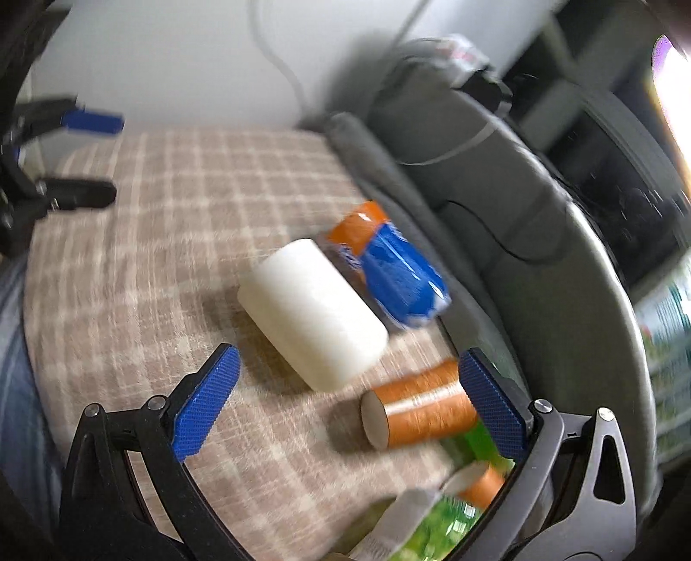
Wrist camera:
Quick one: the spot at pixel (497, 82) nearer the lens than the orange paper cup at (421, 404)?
Nope.

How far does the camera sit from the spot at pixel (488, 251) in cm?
28.3

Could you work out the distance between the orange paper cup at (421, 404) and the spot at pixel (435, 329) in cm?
13.4

